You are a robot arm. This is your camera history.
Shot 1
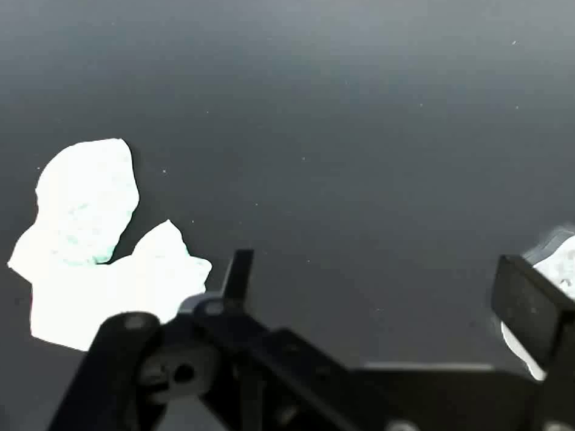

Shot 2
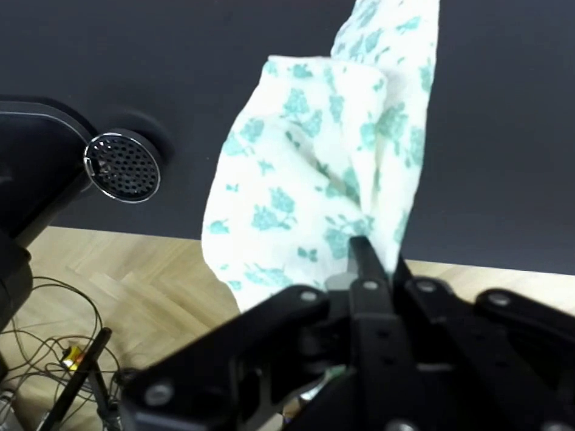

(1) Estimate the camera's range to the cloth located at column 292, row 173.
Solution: 0.176 m
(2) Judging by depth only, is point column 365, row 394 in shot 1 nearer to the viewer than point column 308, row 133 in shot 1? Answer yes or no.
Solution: yes
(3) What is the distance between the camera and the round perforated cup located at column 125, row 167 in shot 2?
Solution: 0.517 m
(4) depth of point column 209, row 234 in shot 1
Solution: 0.480 m
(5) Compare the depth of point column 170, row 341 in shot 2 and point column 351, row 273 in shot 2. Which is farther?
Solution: point column 170, row 341 in shot 2
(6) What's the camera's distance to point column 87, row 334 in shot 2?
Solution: 1.959 m
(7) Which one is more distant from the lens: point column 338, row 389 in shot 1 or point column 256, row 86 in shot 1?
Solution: point column 256, row 86 in shot 1
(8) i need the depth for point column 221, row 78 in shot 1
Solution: 0.440 m
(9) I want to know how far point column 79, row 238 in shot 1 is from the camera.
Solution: 0.452 m
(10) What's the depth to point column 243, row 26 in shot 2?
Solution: 0.442 m
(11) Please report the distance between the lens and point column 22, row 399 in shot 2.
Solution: 2.290 m
